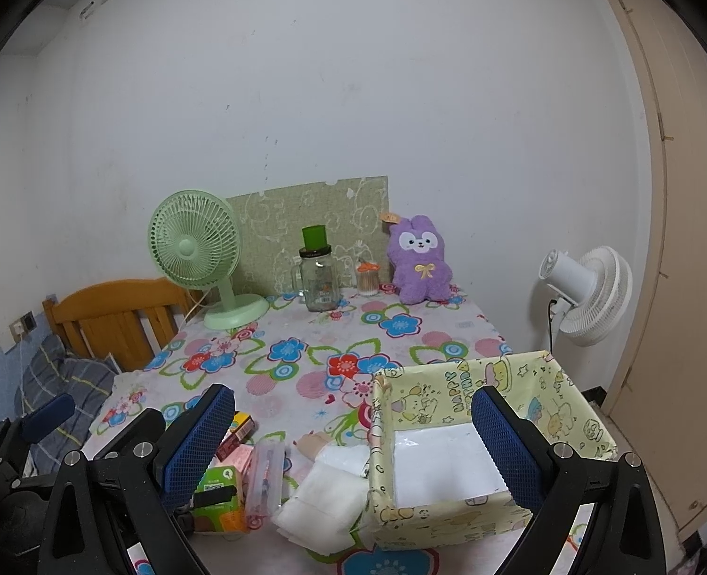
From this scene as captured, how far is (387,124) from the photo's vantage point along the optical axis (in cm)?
64.0

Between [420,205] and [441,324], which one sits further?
[420,205]

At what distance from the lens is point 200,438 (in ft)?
0.238

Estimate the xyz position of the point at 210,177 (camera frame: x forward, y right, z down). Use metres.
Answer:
(0.676, -0.383, -0.302)

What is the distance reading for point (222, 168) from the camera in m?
0.669

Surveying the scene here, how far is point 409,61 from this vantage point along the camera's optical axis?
0.571 m

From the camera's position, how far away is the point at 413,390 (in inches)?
10.90

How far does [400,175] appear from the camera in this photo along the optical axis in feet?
2.254

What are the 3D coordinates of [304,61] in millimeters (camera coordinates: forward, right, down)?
(571, -123, -584)

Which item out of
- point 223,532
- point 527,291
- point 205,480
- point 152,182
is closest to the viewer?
point 223,532

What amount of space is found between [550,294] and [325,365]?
0.784m

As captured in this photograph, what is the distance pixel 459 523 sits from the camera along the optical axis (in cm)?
13.6

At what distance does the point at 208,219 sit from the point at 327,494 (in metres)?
0.498

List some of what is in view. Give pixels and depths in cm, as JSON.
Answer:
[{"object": "white floor fan", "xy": [590, 294], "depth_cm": 56.9}, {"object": "purple plush", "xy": [419, 261], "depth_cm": 63.3}, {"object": "yellow patterned box", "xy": [446, 460], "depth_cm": 25.3}, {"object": "white cloths", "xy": [322, 496], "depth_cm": 21.6}]

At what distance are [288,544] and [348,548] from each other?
56mm

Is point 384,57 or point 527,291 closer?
point 384,57

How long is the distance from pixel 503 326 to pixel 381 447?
795mm

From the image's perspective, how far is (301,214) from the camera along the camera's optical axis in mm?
721
